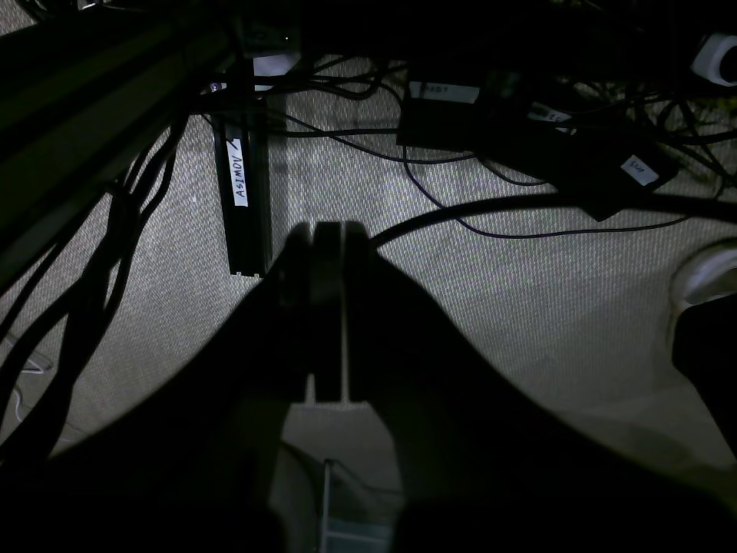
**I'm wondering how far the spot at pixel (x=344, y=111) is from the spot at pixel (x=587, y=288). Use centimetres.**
About 47cm apart.

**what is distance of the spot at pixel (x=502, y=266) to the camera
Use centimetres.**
Depth: 65cm.

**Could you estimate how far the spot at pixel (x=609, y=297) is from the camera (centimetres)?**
Somewhere near 69cm.

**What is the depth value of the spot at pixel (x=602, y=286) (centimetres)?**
That's 67cm.

